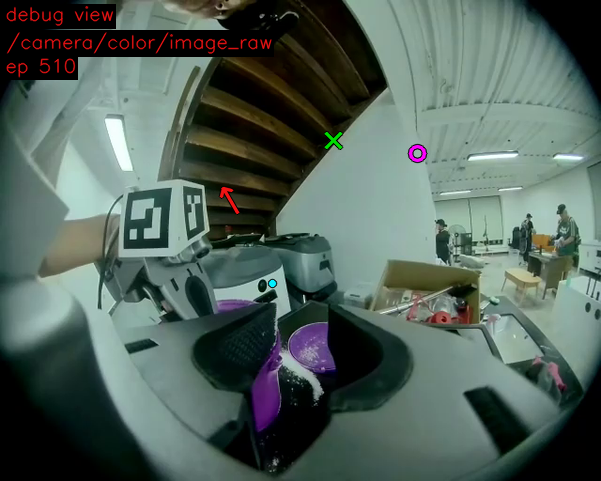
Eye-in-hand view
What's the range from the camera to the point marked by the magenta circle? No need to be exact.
Approx. 101 centimeters.
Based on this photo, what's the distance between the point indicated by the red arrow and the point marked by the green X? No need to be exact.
Approx. 123 centimeters.
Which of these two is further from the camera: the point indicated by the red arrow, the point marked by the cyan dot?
The point indicated by the red arrow.
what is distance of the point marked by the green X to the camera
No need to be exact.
Approx. 131 centimeters.
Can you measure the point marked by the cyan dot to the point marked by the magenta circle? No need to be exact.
Approx. 164 centimeters.
